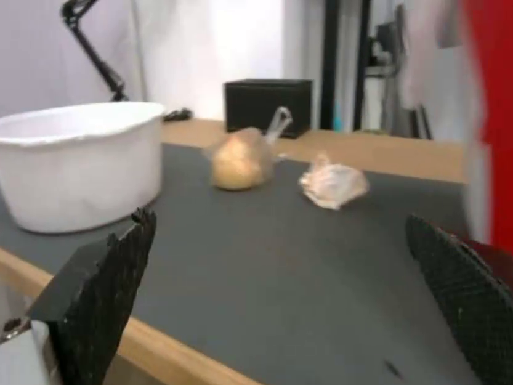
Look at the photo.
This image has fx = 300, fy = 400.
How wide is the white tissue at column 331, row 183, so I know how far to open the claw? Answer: 6.5 cm
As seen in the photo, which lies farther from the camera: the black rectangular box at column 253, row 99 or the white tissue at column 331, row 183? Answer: The black rectangular box
